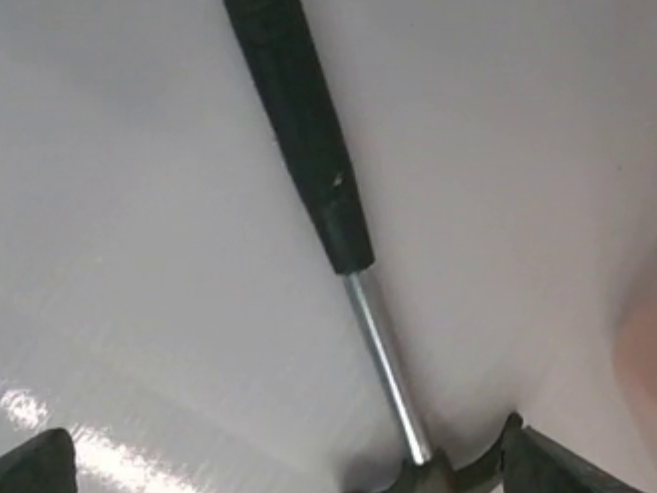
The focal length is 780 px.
1. If the photo were a map with north at the top, would the handle seen at (264, 6) be north of the hammer seen at (434, 490)?
Yes
2. After a 180-degree roll of the camera about its lens axis, is the handle seen at (264, 6) pictured to the right or left of the hammer seen at (434, 490)?
Right
3. Does a push to the right in the image carry the hammer seen at (434, 490) toward or away from the handle seen at (264, 6)?
Away from
